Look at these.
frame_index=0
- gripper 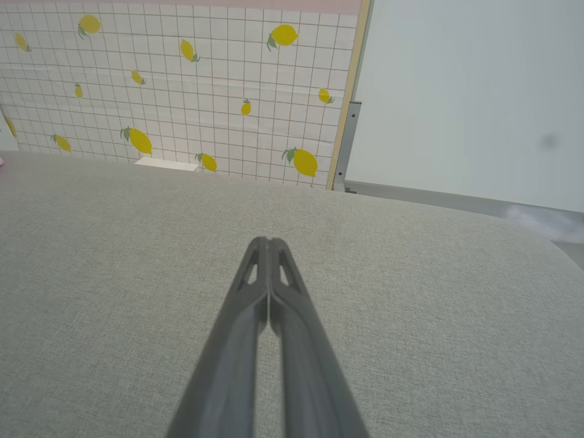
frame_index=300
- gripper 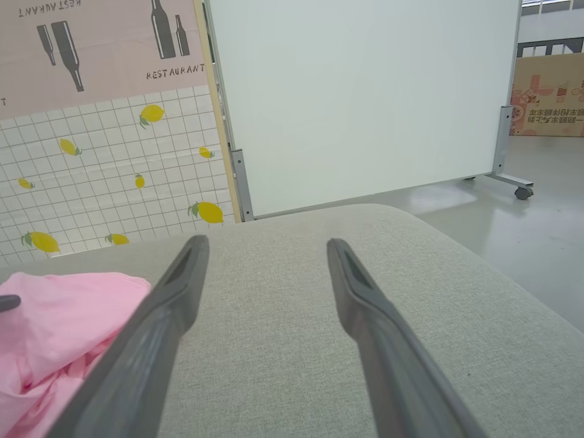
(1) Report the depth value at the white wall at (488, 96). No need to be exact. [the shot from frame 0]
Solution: Close to 37 inches.
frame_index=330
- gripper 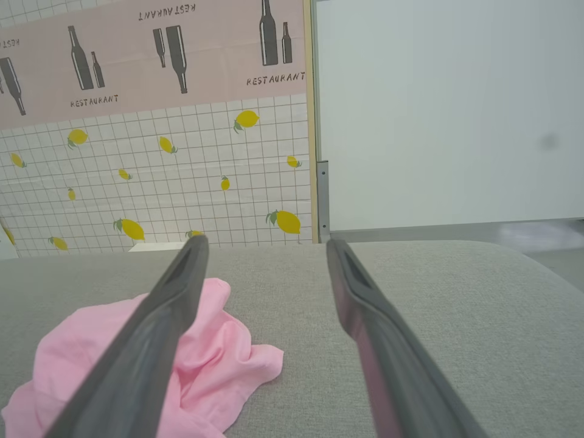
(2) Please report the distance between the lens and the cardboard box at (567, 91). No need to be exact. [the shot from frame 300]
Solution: The camera is 72 inches from the cardboard box at (567, 91).
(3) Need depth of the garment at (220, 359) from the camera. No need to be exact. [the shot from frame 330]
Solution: Close to 11 inches.
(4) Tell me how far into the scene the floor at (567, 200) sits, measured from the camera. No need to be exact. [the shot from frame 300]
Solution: The floor at (567, 200) sits about 47 inches away.
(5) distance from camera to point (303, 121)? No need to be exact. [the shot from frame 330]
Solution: Roughly 36 inches from the viewpoint.
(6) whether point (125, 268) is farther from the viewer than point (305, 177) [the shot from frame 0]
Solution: no
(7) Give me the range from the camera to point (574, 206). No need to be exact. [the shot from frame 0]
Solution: I'd estimate 44 inches.
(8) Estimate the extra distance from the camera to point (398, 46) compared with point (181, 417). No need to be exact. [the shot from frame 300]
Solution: The gap is 33 inches.
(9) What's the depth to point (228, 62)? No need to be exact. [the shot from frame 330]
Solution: About 34 inches.
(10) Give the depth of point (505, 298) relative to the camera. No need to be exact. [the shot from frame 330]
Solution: Estimated at 15 inches.
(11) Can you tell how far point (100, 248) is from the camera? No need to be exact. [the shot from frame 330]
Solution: I'd say 44 inches.
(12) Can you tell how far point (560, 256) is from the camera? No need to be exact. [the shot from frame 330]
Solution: About 42 inches from the camera.
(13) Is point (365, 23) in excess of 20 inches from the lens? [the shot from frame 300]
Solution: yes
